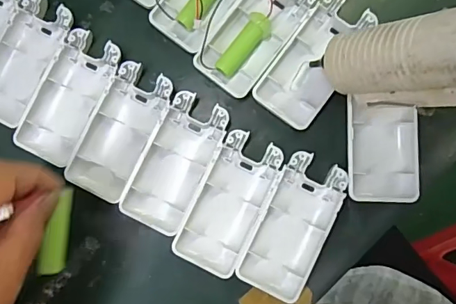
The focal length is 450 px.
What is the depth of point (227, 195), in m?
0.30
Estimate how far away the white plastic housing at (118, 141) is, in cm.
32.8
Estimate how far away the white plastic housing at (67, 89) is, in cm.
33.0
